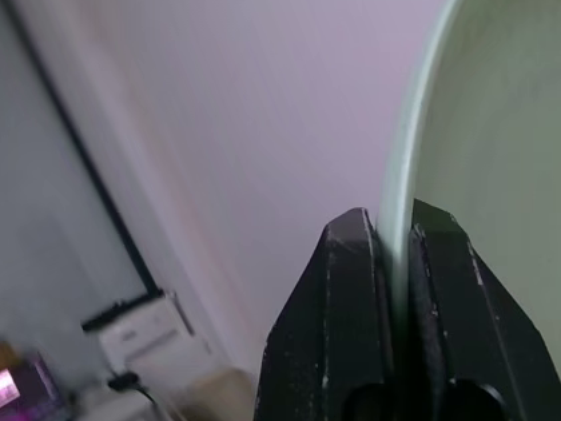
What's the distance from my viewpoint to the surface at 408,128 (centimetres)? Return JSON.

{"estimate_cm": 7.9}

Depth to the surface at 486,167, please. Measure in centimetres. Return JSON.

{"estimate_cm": 12.0}

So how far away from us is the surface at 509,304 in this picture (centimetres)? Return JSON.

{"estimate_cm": 6.6}

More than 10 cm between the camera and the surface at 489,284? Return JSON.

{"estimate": false}

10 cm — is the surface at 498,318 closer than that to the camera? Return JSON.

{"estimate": true}

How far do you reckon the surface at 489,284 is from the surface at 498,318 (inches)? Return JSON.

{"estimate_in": 0.2}

